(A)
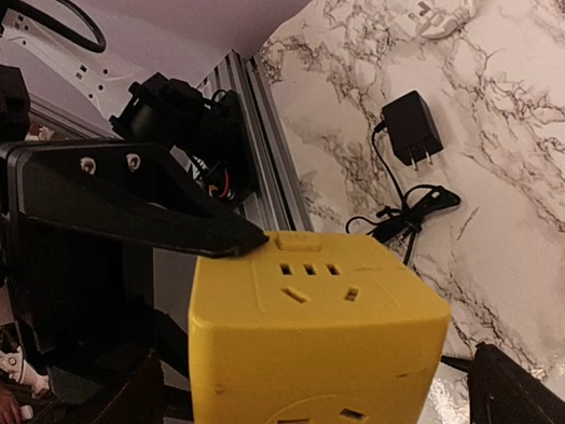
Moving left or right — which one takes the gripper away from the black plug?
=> left
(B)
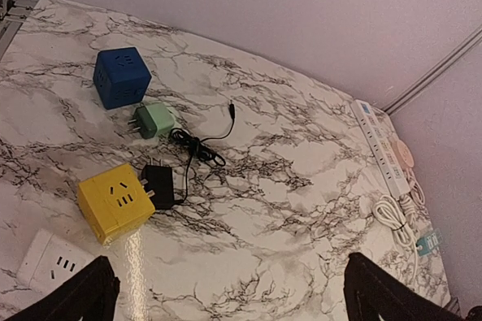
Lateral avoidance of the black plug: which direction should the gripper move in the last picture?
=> right
